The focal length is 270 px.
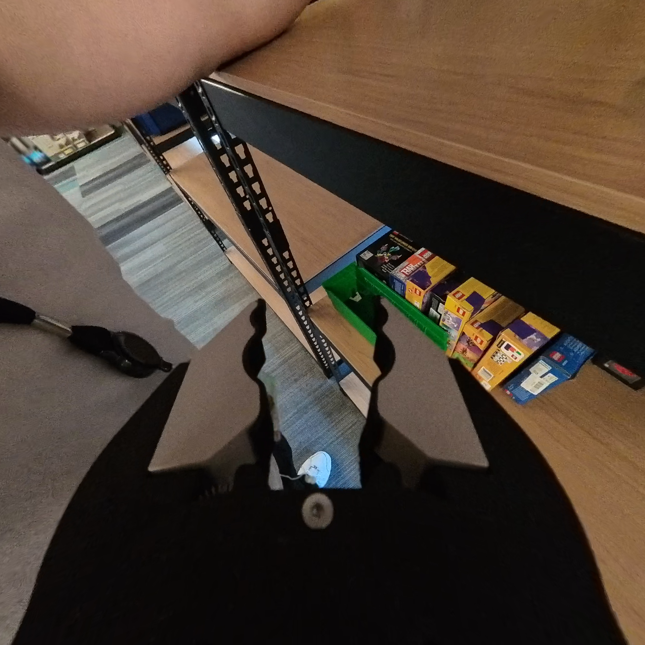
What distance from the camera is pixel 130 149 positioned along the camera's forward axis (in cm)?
382.6

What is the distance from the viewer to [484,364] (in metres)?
0.485

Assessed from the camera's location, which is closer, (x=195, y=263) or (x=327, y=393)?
(x=327, y=393)

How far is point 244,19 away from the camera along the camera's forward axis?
0.790 ft

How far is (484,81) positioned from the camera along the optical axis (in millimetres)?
144

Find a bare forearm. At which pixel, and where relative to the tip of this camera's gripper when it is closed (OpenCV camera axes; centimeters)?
(104, 52), offset (-16.0, -18.7, 4.8)

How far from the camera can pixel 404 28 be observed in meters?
0.221

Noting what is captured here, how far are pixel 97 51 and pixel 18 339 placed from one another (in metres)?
0.214

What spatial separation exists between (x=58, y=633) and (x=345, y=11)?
46.5 centimetres

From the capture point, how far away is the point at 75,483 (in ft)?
0.451

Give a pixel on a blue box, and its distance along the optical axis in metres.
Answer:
(548, 366), 0.399 metres

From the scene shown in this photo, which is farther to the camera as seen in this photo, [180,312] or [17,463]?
[180,312]

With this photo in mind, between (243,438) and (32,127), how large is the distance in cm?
31.7

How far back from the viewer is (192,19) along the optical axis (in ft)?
0.719

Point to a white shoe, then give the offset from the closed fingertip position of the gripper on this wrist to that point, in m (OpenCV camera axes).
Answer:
(319, 467), offset (-0.010, 0.593, 0.927)

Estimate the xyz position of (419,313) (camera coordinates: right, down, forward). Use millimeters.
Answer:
(198, -19, 554)

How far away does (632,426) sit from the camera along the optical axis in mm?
461

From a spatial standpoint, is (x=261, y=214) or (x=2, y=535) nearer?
(x=2, y=535)

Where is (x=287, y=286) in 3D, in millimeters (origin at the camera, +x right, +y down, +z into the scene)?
(-101, -103, 772)

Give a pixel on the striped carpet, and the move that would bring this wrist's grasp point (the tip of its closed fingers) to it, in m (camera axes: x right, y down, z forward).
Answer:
(164, 251), offset (-1.315, -0.577, 2.096)

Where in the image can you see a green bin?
(349, 310)

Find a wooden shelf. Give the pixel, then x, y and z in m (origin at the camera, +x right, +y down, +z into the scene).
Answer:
(471, 97), at (0.076, -0.114, 0.137)

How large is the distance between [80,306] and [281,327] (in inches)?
54.47
